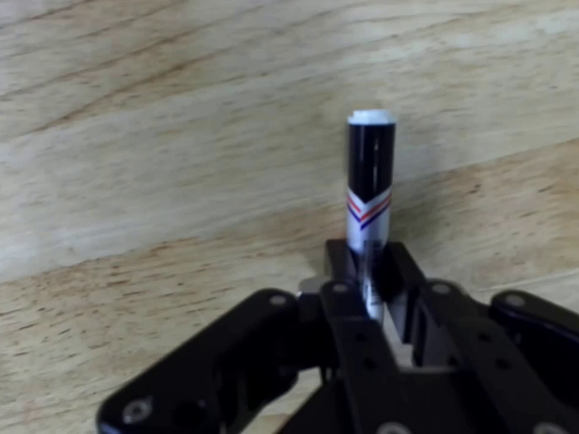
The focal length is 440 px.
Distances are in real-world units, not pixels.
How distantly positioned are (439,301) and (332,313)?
0.104 feet

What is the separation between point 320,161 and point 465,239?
65 mm

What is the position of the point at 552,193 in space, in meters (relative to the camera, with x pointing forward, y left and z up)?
(0.168, -0.100, 0.009)

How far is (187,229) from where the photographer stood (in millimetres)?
168

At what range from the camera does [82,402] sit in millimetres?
188

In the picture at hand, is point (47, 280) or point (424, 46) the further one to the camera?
point (47, 280)

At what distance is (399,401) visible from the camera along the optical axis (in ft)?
0.25

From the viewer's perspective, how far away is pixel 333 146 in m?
0.16

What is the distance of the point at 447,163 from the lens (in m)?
0.16

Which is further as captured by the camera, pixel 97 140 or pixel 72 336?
pixel 72 336

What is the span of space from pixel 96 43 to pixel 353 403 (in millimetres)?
140

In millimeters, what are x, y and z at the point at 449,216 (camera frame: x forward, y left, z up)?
(169, -61, 0)

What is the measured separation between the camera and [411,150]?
0.16 m

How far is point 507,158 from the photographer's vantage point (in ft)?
0.54

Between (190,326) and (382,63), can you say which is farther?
(190,326)

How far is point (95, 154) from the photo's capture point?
0.524ft

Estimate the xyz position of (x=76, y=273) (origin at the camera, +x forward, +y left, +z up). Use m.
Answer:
(0.172, 0.083, -0.022)

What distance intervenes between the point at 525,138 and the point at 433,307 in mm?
82

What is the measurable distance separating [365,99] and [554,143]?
72mm

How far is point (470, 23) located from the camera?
15.1 cm

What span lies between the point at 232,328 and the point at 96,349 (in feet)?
0.33
